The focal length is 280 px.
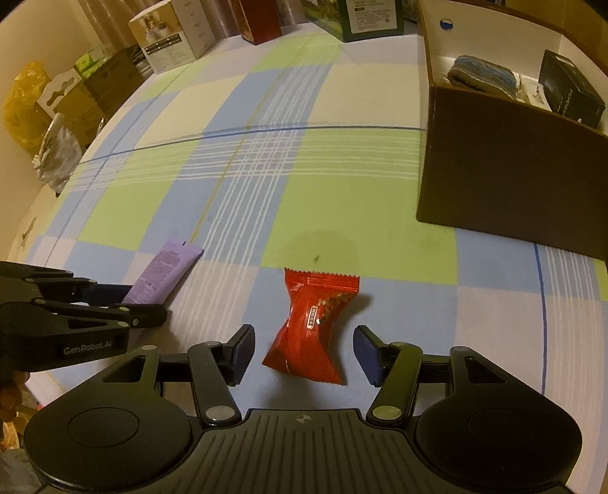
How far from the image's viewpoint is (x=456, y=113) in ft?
0.369

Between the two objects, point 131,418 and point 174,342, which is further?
point 174,342

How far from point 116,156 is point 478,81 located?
52.8cm

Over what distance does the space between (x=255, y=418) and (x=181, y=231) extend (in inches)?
9.25

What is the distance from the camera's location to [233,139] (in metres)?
0.308

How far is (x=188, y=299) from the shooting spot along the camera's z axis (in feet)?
0.711

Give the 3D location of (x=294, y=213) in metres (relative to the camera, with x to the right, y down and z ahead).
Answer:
(-0.006, -0.041, 0.235)

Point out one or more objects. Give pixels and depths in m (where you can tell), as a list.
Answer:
- brown cardboard box [505, 190]: 0.143 m
- dark box [569, 91]
- yellow bag [22, 102]
- red snack packet [314, 323]: 0.138 m

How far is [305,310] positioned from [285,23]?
0.707m

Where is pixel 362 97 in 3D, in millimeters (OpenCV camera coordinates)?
(72, -199, 297)

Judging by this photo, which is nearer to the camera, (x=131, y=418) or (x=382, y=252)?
(x=131, y=418)

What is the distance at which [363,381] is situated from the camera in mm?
162

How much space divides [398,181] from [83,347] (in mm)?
256

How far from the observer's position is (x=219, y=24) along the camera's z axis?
523 millimetres

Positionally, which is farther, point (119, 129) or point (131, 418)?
point (119, 129)

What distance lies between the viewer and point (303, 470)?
42 mm

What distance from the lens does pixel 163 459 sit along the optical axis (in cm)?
3.9

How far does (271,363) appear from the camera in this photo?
0.486 ft
